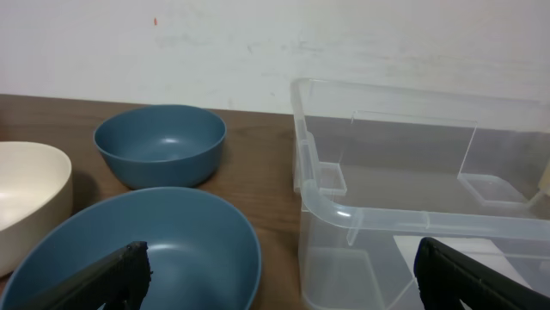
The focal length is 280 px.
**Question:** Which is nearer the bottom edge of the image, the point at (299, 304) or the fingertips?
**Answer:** the point at (299, 304)

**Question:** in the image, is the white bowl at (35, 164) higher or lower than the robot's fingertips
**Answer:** higher

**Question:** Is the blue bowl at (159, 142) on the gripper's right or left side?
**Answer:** left

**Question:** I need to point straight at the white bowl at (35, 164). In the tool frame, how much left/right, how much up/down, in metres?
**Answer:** 0.285 metres left / 0.082 metres down

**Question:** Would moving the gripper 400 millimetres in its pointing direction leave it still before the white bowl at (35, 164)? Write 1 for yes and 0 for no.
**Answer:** 0

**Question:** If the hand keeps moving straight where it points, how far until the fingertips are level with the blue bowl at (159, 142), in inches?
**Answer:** 13.1 inches

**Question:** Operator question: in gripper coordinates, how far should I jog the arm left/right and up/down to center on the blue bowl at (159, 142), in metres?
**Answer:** 0.186 metres left / 0.103 metres down

